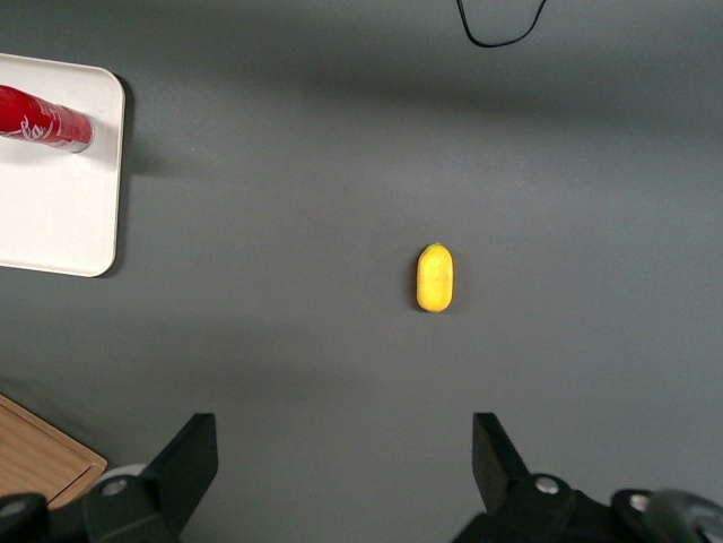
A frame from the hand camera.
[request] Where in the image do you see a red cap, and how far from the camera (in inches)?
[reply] Not found
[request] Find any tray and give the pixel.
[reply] 57,215
